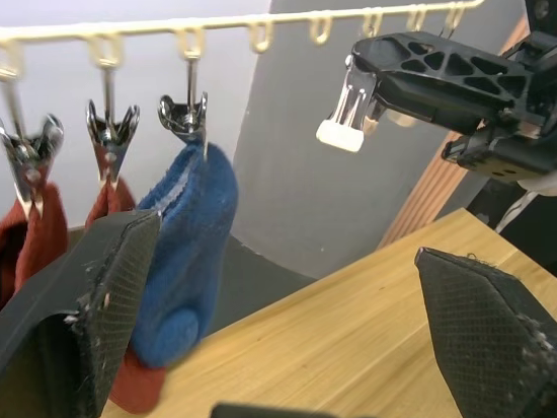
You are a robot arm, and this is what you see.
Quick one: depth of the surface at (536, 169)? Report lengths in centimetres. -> 15.0 cm
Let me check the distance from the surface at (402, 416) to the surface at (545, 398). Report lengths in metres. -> 0.294 m
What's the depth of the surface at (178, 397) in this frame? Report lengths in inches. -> 12.0 in
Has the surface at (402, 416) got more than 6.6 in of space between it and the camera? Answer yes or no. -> yes
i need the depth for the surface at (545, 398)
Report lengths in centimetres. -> 6.3 cm
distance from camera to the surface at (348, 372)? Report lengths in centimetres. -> 34.3 cm
